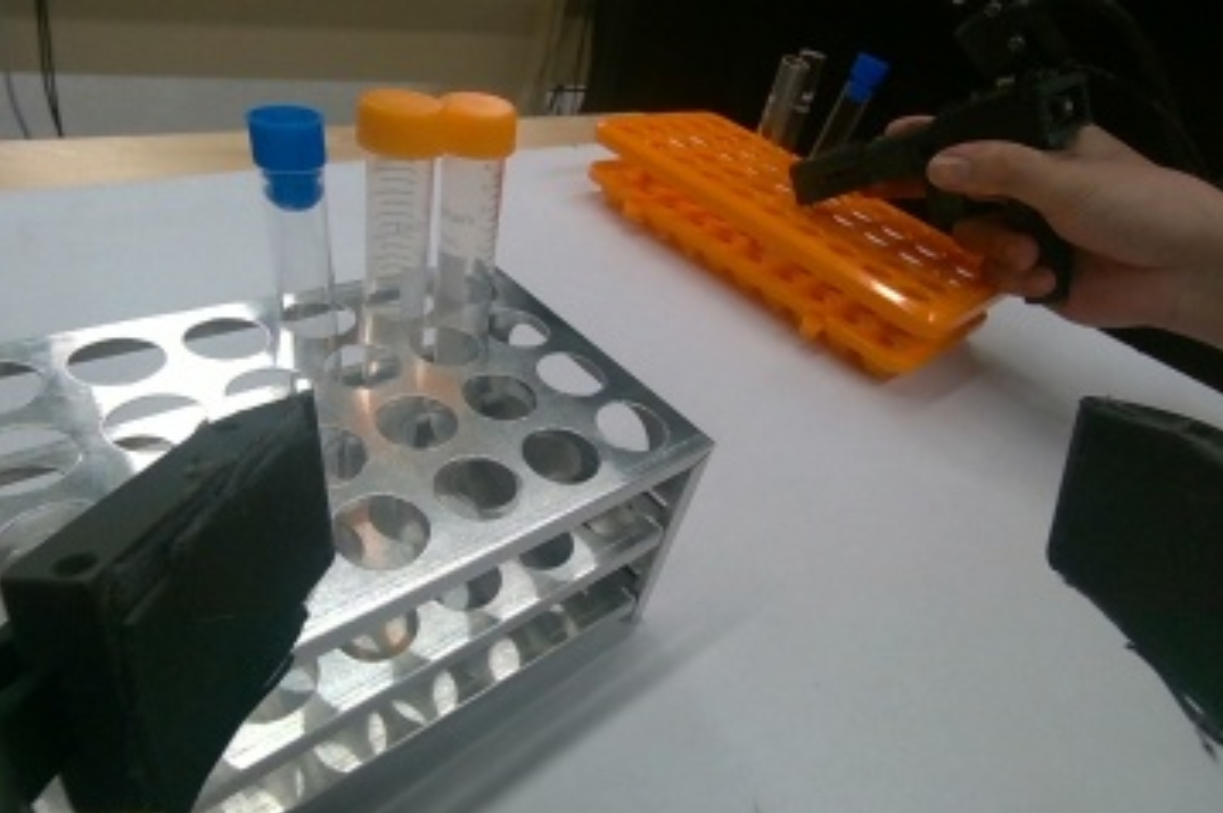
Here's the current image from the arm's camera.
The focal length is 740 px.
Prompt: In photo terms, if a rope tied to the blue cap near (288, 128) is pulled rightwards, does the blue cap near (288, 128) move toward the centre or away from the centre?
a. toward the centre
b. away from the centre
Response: a. toward the centre

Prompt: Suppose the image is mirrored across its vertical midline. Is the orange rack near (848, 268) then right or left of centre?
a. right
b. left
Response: b. left

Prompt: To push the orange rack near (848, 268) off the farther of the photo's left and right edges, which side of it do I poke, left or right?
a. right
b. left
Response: a. right

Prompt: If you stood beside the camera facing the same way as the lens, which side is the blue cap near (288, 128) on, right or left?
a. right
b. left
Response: b. left

